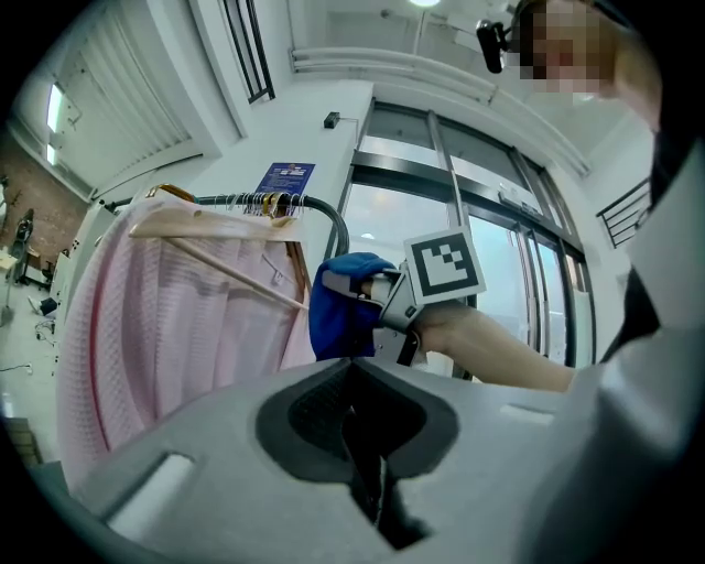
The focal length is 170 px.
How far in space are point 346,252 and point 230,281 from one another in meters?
0.190

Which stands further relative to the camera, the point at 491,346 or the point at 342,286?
the point at 342,286

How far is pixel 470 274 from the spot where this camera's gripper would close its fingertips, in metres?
0.113

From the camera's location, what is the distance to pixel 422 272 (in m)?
0.144

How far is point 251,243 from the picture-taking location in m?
0.185

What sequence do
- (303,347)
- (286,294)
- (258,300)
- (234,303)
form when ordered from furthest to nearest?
(303,347), (286,294), (258,300), (234,303)

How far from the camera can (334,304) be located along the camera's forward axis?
220 millimetres

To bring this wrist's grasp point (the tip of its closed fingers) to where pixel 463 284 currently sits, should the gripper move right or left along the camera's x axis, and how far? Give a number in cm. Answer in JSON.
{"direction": "right", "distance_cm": 8.8}

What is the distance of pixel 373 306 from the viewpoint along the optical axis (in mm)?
196

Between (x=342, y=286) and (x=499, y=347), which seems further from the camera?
(x=342, y=286)

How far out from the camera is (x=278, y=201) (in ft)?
1.050

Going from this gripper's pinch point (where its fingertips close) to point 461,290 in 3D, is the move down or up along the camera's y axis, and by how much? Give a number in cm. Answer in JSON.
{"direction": "up", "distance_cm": 4.4}

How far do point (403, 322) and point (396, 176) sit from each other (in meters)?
1.512

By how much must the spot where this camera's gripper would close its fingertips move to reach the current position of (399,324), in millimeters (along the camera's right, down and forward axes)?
(38, -10, 47)

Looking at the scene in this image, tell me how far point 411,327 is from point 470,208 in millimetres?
1649

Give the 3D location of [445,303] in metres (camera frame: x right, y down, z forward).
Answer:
(0.093, 0.024, 0.154)

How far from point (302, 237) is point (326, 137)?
46.91 inches

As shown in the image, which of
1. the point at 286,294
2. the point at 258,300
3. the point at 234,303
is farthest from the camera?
the point at 286,294

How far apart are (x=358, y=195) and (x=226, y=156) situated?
115.7 cm

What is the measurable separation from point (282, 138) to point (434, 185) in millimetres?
1324

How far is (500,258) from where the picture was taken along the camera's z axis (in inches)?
45.58

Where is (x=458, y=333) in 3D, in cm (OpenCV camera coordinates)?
(10.7, 5.4, 14.8)

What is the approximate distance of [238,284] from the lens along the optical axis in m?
0.177

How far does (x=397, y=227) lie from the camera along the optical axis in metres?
1.220

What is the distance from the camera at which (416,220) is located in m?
1.251

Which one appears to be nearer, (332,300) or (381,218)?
(332,300)

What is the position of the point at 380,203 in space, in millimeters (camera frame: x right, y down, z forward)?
(228, -634, 1292)
